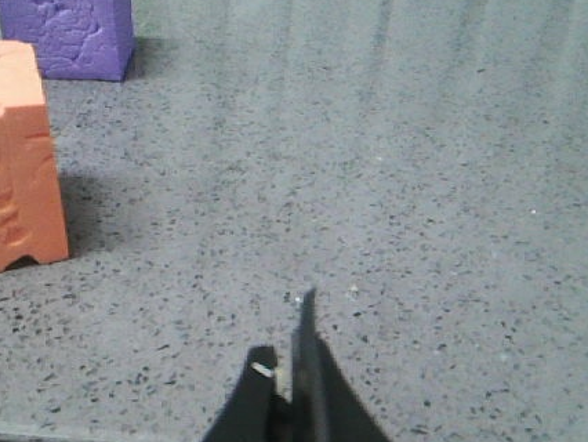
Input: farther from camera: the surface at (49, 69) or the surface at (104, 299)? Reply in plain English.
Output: In this photo, of the surface at (49, 69) and the surface at (104, 299), the more distant one is the surface at (49, 69).
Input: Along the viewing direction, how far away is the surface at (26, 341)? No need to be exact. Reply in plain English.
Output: From the look of it, the surface at (26, 341) is 202 millimetres from the camera.
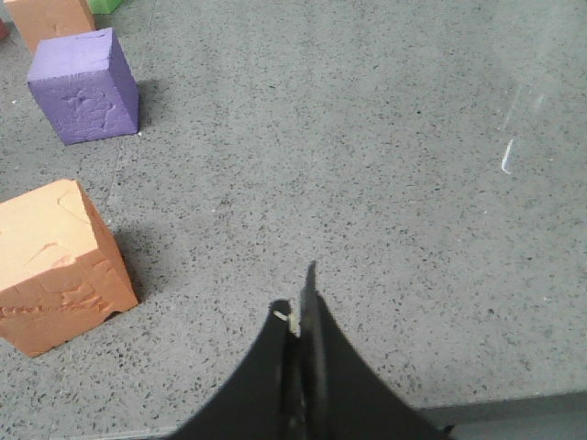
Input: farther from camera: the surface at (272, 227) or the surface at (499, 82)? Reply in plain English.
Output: In this photo, of the surface at (272, 227) and the surface at (499, 82), the more distant one is the surface at (499, 82).
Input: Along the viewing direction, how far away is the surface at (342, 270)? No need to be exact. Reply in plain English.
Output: From the look of it, the surface at (342, 270) is 270 millimetres from the camera.
